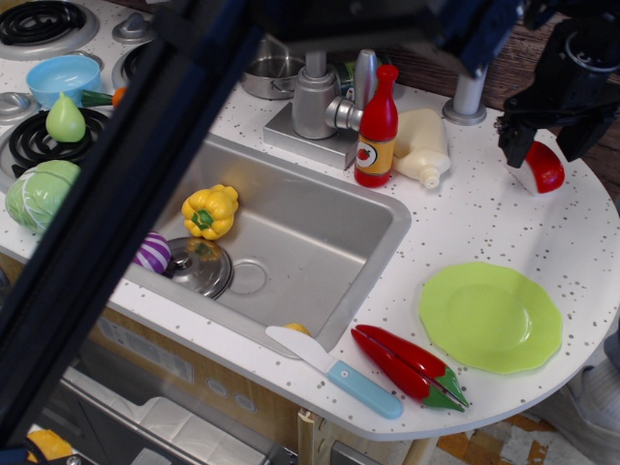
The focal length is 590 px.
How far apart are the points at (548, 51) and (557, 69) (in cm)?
1.7
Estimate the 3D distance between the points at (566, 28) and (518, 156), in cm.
10.1
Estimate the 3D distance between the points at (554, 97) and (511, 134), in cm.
4.1
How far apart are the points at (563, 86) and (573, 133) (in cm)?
7.7
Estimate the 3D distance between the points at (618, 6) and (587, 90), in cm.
6.3
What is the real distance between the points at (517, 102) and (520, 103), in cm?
0.2
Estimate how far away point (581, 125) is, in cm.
48.4
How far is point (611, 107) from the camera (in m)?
0.458
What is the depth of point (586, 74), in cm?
41.1
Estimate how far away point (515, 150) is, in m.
0.467
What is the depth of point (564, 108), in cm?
43.8
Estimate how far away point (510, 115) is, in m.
0.447
